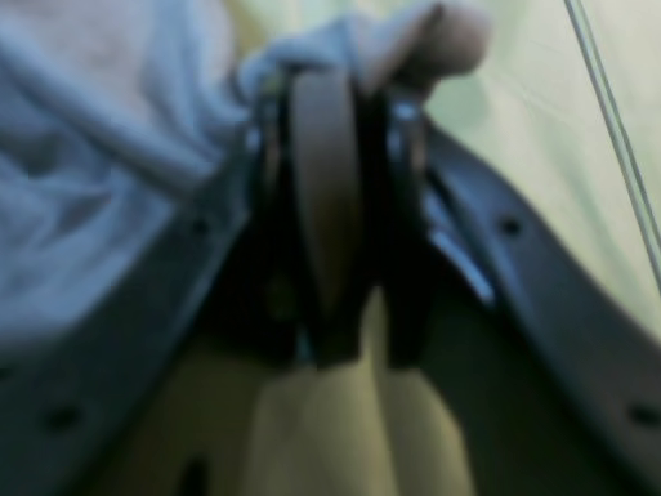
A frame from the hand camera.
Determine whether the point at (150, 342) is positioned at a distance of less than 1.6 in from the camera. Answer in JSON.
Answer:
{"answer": false}
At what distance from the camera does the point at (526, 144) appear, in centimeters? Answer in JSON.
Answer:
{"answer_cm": 31.2}
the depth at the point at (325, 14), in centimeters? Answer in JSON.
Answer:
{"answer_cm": 33.6}
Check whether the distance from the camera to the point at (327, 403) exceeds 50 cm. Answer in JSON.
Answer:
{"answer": false}
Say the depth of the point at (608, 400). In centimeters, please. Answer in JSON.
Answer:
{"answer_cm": 5.8}
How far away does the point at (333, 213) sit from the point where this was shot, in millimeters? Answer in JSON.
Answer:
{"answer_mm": 97}
